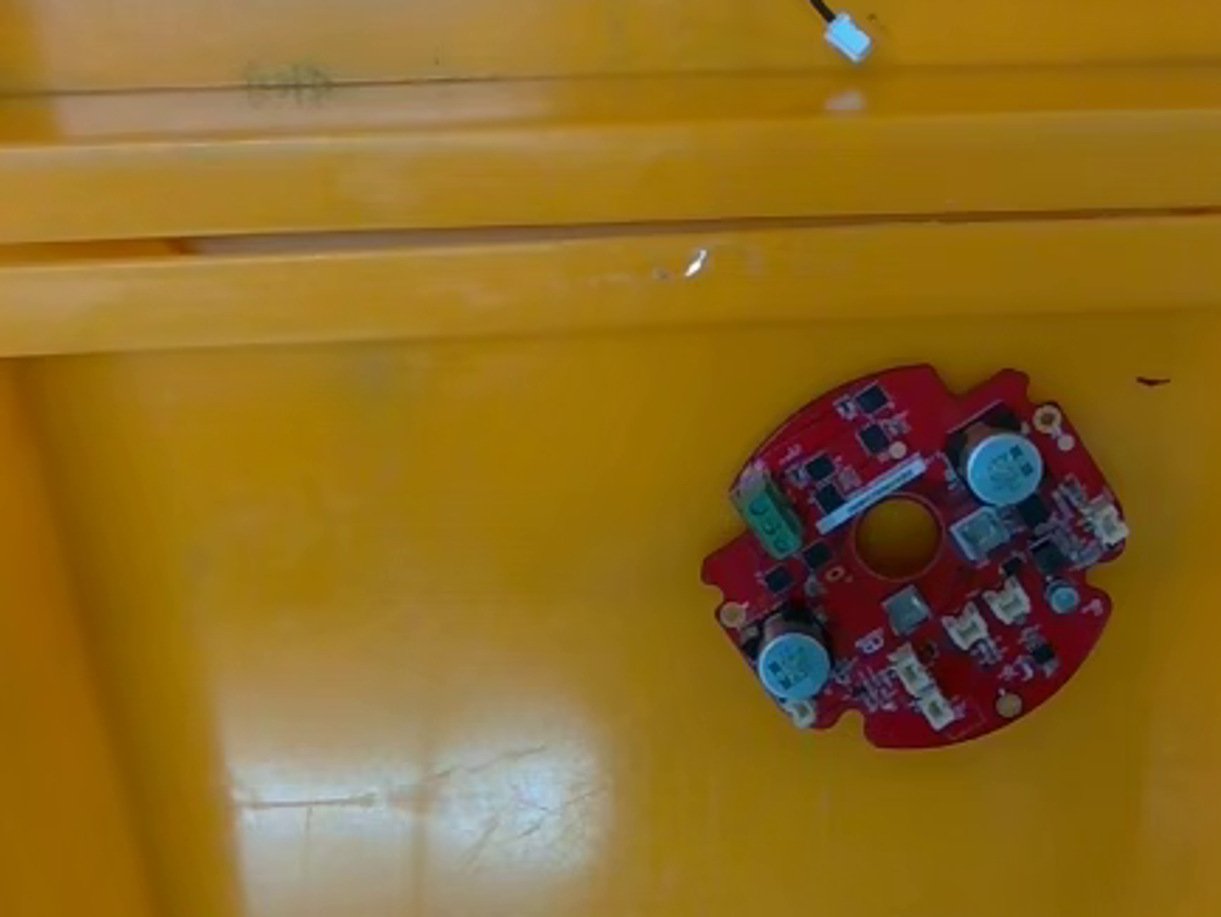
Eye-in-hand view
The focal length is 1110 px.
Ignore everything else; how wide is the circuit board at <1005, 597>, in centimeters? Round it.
Approx. 9 cm.
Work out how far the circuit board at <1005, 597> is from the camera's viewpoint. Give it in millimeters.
Approx. 255 mm.
